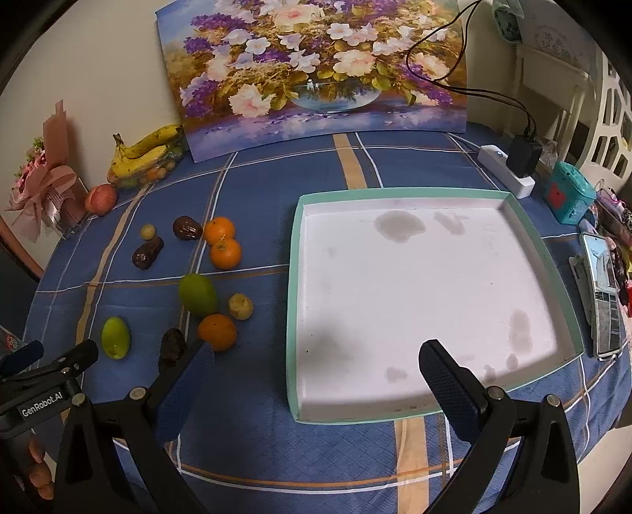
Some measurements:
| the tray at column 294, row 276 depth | 21 cm |
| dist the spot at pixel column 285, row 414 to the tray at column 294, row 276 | 12 cm |
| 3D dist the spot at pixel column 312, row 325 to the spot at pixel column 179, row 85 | 49 cm |
